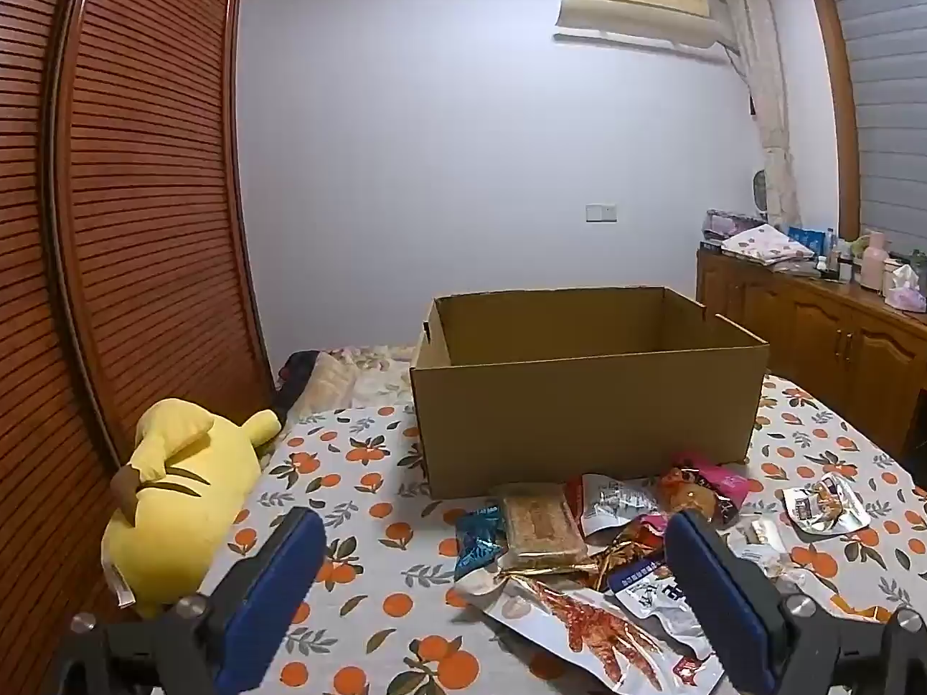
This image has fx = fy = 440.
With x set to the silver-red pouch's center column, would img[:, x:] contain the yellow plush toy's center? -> no
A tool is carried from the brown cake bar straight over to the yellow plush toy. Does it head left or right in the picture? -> left
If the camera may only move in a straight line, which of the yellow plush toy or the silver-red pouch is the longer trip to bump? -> the yellow plush toy
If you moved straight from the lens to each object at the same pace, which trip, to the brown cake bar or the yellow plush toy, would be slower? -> the yellow plush toy
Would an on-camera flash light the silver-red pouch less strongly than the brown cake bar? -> no
